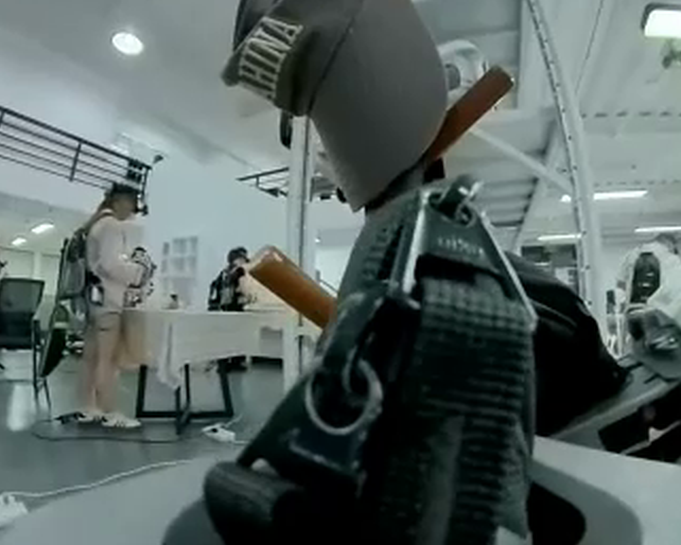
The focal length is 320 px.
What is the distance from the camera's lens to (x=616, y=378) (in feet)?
0.53

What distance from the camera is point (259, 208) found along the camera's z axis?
4.78 metres

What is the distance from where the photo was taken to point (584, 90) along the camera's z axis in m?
2.04

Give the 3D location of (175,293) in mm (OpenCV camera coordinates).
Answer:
(-2512, 315, 4681)

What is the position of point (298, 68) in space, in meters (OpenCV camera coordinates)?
(-0.028, -0.119, 0.171)

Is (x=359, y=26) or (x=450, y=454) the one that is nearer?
(x=450, y=454)

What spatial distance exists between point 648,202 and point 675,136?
1667 millimetres

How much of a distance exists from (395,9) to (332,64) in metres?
0.05

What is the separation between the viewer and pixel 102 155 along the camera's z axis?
4.95 metres

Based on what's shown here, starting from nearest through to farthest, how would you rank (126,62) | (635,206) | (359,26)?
(359,26) < (635,206) < (126,62)

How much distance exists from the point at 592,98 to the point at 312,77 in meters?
3.29

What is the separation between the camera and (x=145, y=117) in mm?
5496

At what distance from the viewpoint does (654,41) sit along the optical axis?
128.7 cm

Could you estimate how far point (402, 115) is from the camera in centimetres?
16.7

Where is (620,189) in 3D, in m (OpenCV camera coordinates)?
(3.745, -1.158, 3.262)

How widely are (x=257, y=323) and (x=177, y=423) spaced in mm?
868

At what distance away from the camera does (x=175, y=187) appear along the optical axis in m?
4.96

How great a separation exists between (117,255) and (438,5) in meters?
1.97

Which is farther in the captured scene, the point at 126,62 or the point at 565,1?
the point at 126,62

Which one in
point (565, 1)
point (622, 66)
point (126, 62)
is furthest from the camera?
point (126, 62)

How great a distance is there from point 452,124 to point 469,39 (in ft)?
3.01

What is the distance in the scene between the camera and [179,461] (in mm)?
1439

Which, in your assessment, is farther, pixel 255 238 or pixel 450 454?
pixel 255 238
